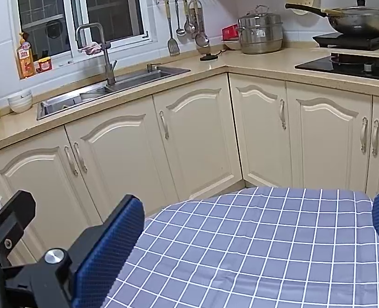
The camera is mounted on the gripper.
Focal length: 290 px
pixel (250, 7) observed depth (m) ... 1.85
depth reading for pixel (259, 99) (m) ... 1.31
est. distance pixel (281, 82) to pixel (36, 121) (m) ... 1.10
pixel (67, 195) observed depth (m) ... 1.23
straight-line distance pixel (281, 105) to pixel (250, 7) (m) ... 1.06
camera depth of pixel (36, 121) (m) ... 1.14
